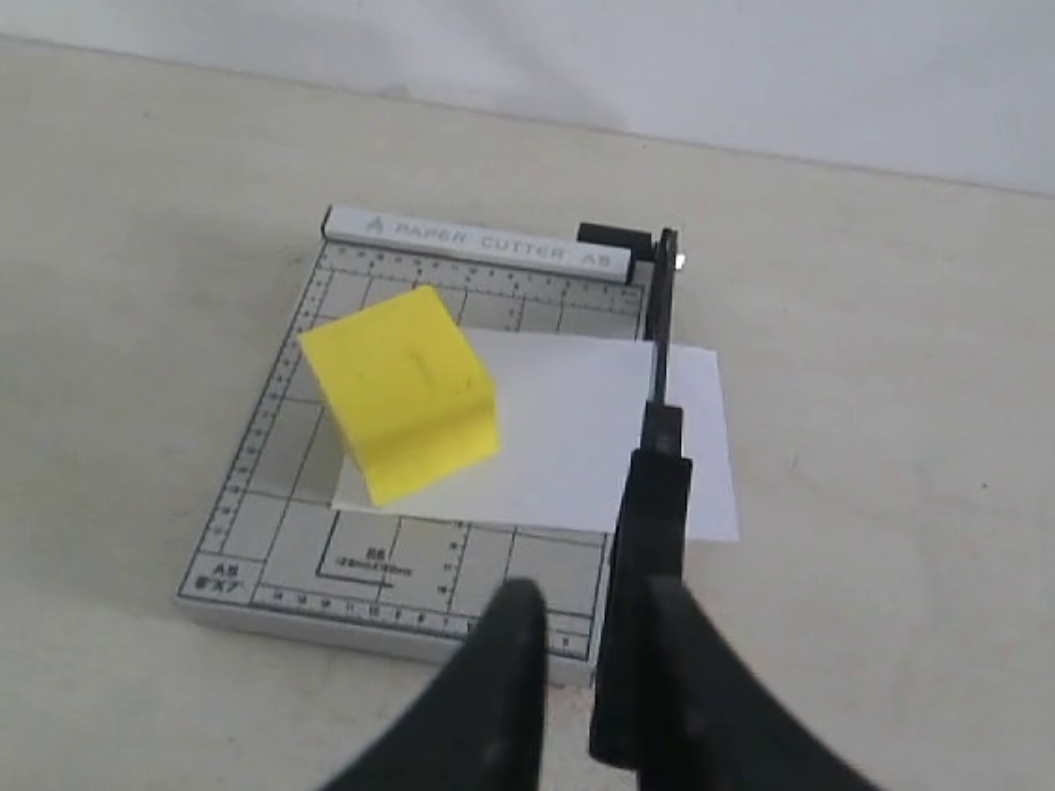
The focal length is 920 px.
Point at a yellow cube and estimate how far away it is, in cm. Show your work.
Location: (406, 387)
Edge pixels: (371, 307), (445, 473)
Apparent size = √((445 - 371)² + (473 - 307)²) = 182 px
True size ≈ 7.9 cm
Distance = focal length · true size / apparent size = 920 · 7.9 / 182 = 39.9 cm
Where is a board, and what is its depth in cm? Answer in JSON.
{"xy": [286, 566], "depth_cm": 39.4}
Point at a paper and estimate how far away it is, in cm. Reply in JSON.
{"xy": [569, 389], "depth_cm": 44.9}
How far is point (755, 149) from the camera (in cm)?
59.6
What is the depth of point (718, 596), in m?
0.433
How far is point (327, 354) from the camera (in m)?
0.383
